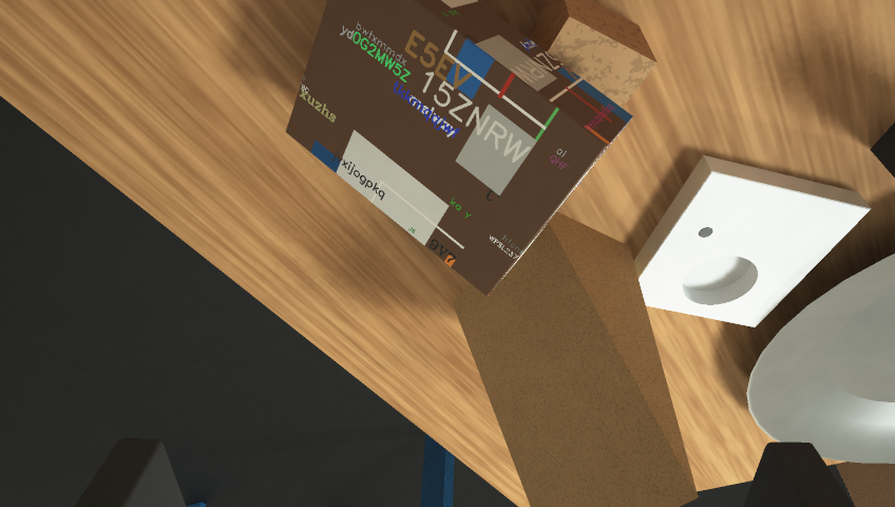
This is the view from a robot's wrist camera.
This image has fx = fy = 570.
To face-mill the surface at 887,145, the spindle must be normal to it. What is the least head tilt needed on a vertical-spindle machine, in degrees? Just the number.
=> 90
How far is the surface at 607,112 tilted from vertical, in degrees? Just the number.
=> 0
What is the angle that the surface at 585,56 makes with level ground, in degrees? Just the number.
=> 0
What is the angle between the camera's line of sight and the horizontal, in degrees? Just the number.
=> 46
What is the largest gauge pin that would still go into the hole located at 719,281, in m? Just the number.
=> 0.040
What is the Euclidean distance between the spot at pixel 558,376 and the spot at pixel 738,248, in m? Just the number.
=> 0.119
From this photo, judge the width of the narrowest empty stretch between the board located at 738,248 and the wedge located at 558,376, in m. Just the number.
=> 0.007
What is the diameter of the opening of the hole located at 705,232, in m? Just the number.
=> 0.007
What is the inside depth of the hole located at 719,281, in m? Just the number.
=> 0.011
